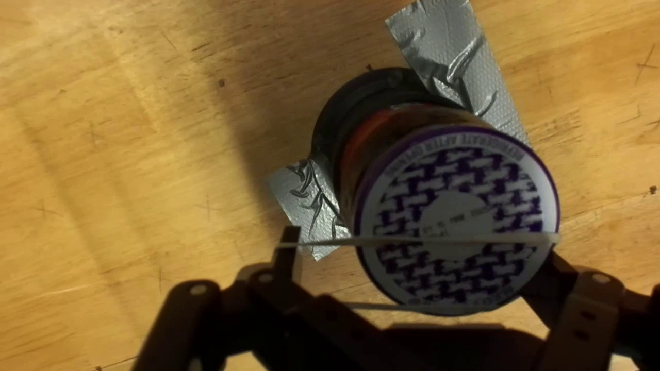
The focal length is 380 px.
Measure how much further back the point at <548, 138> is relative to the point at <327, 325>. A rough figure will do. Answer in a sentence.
The point at <548, 138> sits 0.16m further back.
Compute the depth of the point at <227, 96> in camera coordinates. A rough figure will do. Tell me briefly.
Close to 0.24m.
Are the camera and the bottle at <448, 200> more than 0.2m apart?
no
